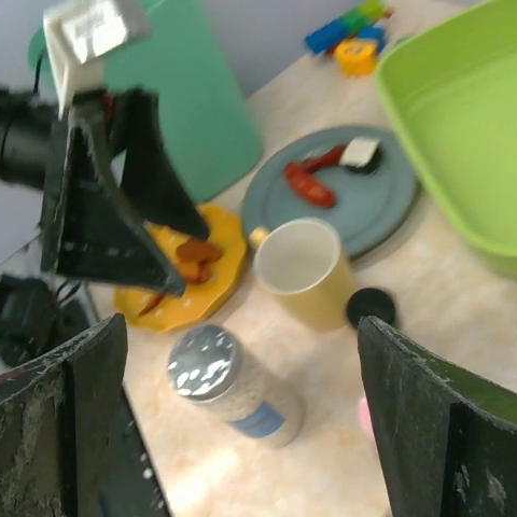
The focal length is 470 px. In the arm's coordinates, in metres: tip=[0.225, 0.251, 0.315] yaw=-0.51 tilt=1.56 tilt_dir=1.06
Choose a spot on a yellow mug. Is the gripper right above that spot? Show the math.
Yellow mug: pixel (303, 271)
Where the gripper would land: (395, 512)
Error right in the picture ≈ -0.042 m
Error up in the picture ≈ 0.210 m
Picture right, in the arm's axes = (cos(yaw), sin(yaw)) = (cos(-0.51), sin(-0.51)) = (0.873, -0.488)
Picture up, in the arm's axes = (-sin(yaw), cos(yaw)) = (0.488, 0.873)
Move = error right · picture right + error up · picture up = -0.042 · (0.873, -0.488) + 0.210 · (0.488, 0.873) = (0.066, 0.204) m
Goal = tip + move = (0.225, 0.251) + (0.066, 0.204) = (0.291, 0.455) m
Distance to move = √(0.066² + 0.204²) = 0.214 m
Lined up (within 0.02 m)? 0.214 ≥ 0.02, so no
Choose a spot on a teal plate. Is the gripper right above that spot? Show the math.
Teal plate: pixel (366, 215)
Where the gripper would land: (395, 512)
Error right in the picture ≈ 0.028 m, ignoring height (the point only appears left of the landing spot because of the viewpoint)
Error up in the picture ≈ 0.301 m
Picture right, in the arm's axes = (cos(yaw), sin(yaw)) = (cos(-0.51), sin(-0.51)) = (0.873, -0.488)
Picture up, in the arm's axes = (-sin(yaw), cos(yaw)) = (0.488, 0.873)
Move = error right · picture right + error up · picture up = 0.028 · (0.873, -0.488) + 0.301 · (0.488, 0.873) = (0.171, 0.249) m
Goal = tip + move = (0.225, 0.251) + (0.171, 0.249) = (0.396, 0.500) m
Distance to move = √(0.171² + 0.249²) = 0.302 m
Lined up (within 0.02 m)? 0.302 ≥ 0.02, so no
